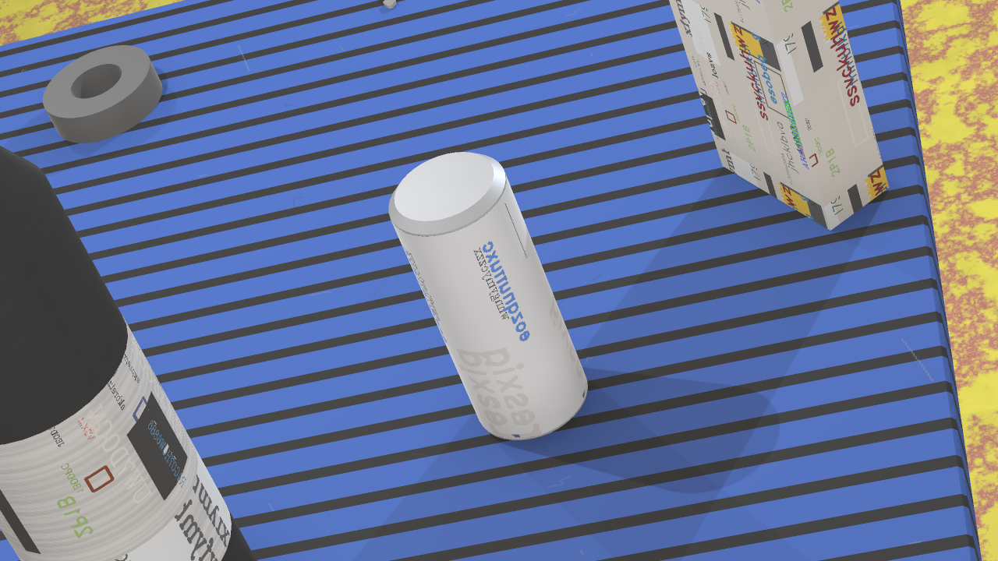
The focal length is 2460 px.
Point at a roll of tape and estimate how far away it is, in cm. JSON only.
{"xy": [102, 94], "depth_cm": 142.0}
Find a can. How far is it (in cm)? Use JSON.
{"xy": [489, 294], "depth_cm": 105.9}
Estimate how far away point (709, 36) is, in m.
1.145
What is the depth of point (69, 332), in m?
0.965
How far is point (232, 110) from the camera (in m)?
1.401
